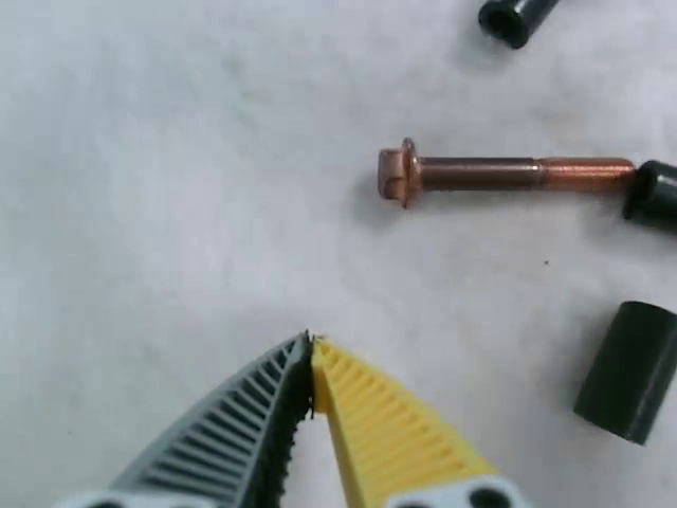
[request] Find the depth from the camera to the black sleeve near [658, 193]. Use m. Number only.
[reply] 0.130
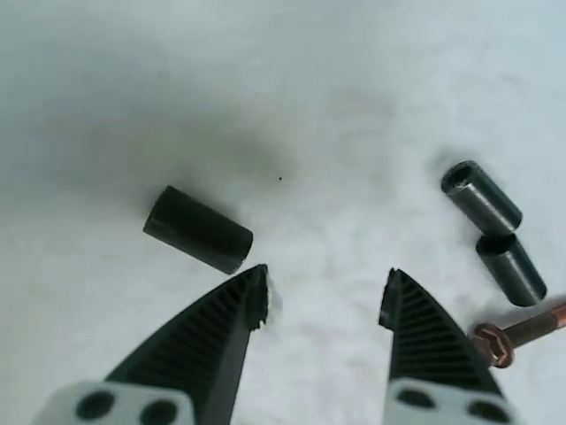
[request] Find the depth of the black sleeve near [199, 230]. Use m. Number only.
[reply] 0.127
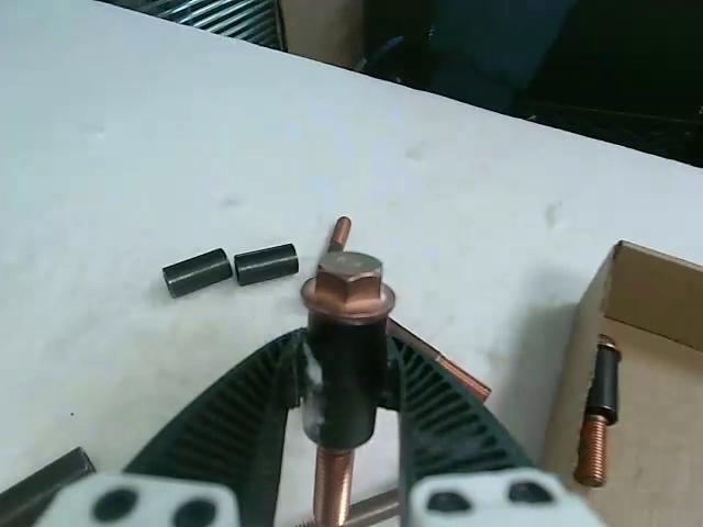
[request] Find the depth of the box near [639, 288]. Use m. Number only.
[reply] 0.253
